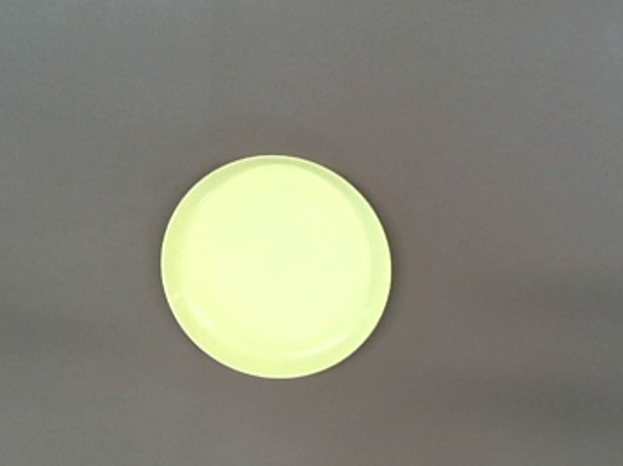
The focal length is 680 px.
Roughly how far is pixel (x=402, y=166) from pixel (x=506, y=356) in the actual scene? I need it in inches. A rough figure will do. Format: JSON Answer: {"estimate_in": 7}
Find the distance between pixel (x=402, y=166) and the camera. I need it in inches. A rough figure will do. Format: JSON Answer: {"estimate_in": 21}
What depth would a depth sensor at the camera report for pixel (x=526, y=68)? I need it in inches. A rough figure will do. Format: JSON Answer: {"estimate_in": 20}
